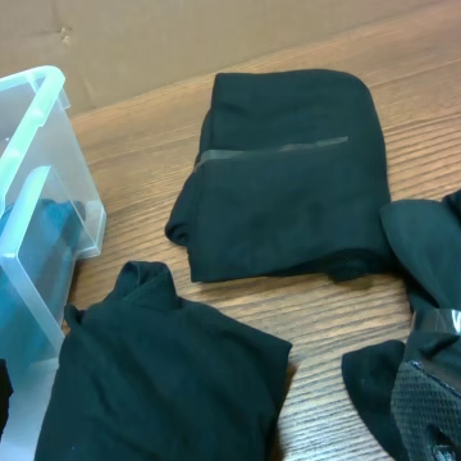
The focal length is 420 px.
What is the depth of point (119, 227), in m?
0.380
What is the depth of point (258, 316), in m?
0.271
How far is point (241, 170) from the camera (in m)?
0.322
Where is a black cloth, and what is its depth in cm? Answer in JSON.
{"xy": [286, 192], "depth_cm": 29.7}
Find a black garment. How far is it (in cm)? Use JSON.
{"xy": [169, 389], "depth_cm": 20.4}
